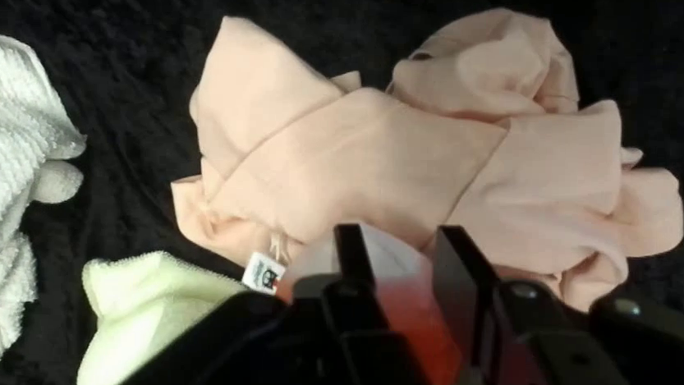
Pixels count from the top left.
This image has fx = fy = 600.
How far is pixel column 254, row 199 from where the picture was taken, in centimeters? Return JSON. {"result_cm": 29.2}
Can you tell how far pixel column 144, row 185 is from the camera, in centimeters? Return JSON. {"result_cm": 33.5}
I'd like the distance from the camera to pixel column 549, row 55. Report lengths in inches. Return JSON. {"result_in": 10.3}
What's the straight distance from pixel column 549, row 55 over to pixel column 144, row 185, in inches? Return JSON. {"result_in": 8.6}
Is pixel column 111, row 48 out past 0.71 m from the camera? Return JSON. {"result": false}
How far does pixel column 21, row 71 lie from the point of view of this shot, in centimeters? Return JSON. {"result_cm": 31.2}
